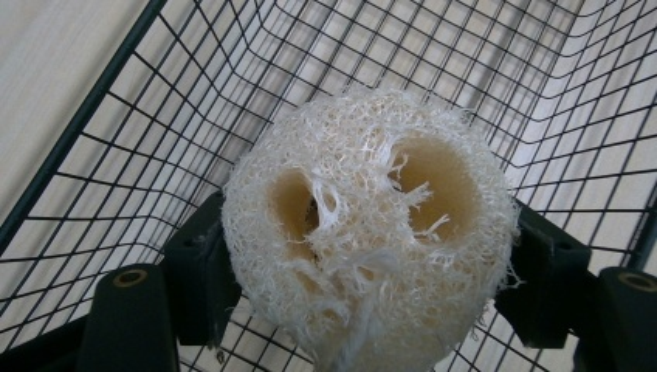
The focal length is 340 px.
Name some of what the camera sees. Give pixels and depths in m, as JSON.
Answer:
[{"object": "loofah", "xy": [364, 233], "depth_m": 0.063}]

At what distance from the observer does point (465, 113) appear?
0.17 metres

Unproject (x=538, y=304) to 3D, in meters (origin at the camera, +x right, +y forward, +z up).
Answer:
(0.044, 0.070, -0.025)

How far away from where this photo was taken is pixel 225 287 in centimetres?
7.8

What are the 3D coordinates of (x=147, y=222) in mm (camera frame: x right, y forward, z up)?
(-85, 157, -17)

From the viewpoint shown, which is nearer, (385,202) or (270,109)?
(385,202)

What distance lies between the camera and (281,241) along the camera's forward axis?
0.06 meters

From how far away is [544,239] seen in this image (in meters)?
0.07

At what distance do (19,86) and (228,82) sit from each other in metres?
0.10

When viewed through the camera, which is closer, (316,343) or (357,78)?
(316,343)

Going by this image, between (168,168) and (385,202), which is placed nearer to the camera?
(385,202)

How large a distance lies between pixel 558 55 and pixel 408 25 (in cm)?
8.2

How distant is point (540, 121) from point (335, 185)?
0.16 metres

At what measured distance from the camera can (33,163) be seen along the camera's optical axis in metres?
0.16

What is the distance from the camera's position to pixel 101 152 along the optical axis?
0.16 metres

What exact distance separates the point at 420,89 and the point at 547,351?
146 mm

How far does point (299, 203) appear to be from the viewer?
6.8 centimetres

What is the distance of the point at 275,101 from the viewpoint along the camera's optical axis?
0.547ft
